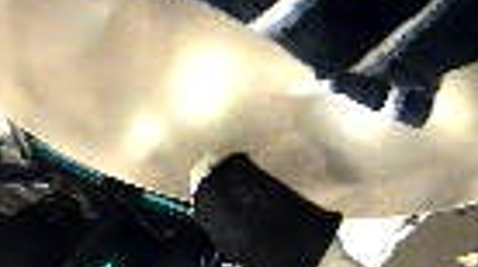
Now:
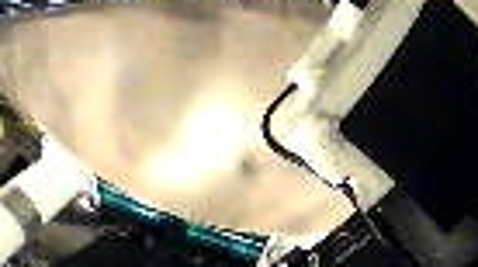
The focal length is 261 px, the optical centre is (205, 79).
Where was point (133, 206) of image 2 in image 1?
[70, 163]
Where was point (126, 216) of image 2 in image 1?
[67, 174]
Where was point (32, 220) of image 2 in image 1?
out of view
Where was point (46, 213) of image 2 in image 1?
out of view
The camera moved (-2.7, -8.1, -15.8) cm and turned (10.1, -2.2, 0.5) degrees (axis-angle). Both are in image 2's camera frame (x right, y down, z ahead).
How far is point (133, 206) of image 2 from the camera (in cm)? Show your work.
Same point in image 1: (70, 163)
Lens distortion: too large to triangulate
Estimated depth ≈ 44.7 cm
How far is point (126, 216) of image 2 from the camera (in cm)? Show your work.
Same point in image 1: (67, 174)
Lens distortion: too large to triangulate
Estimated depth ≈ 46.3 cm
